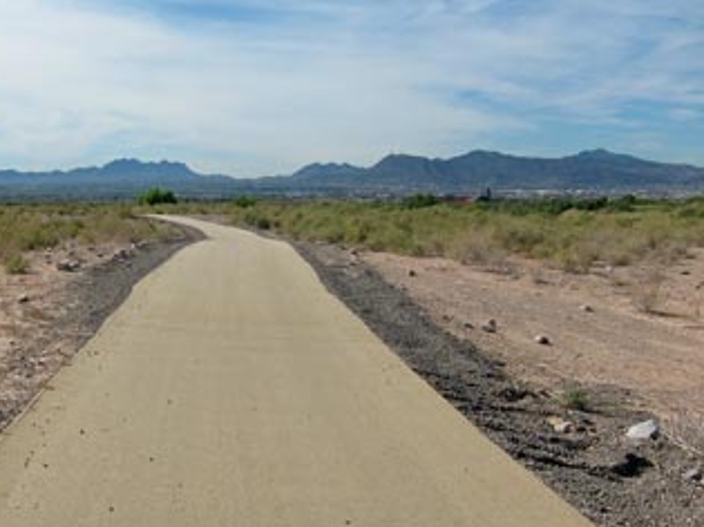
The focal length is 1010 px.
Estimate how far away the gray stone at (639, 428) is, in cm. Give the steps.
Endpoints: (624, 436), (658, 426)
True span ≈ 33.1 cm
Span in the image = √((658 - 624)² + (436 - 426)²) = 35 px
Depth = focal length · true span / span in the image = 1010 · 33.1 / 35 = 955.2 cm
